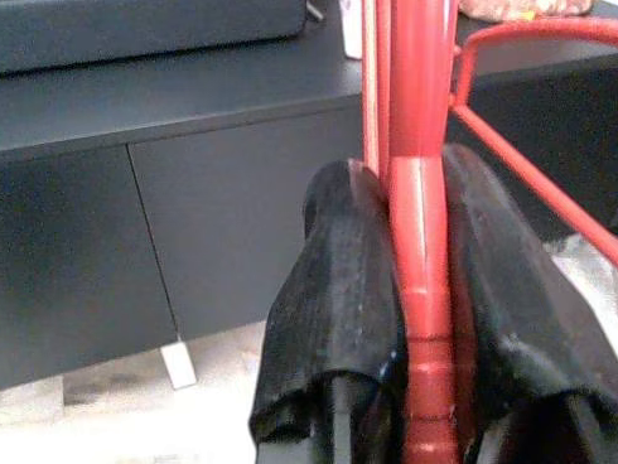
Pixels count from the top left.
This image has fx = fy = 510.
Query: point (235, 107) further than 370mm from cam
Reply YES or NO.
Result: YES.
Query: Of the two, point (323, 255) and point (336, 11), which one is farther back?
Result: Between point (323, 255) and point (336, 11), the one lying at greater depth is point (336, 11).
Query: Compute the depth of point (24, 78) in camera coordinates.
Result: In camera coordinates, point (24, 78) has a depth of 590mm.
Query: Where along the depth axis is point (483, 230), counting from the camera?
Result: The camera is separated from point (483, 230) by 69mm.
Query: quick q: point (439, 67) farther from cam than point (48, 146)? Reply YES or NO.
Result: NO.
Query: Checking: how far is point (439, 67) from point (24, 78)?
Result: Going straight from point (439, 67) to point (24, 78) covers 645mm.
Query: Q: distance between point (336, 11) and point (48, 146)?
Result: In the real scene, point (336, 11) and point (48, 146) are separated by 472mm, point to point.
